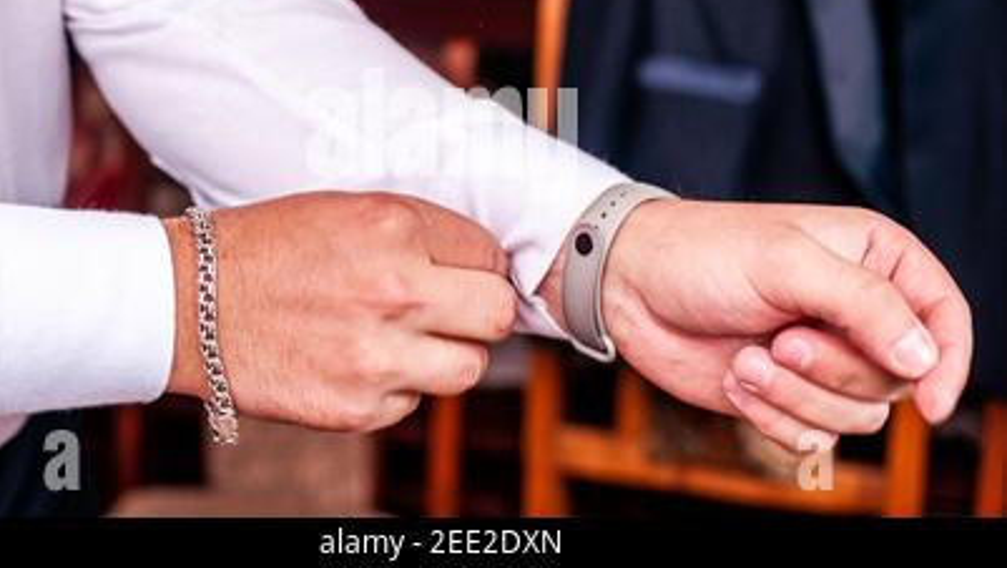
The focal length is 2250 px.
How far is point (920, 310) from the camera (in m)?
0.70
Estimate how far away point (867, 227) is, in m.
0.72
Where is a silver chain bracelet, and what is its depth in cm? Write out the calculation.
Position in the image: (209, 330)
Edges: (197, 207), (224, 443)
Span in pixels = √((224 - 197)² + (443 - 207)²) = 238 px
True span ≈ 7.5 cm
Distance from the camera = focal length · true span / span in pixels = 2250 · 7.5 / 238 = 70.9 cm
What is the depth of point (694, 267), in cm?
74.2
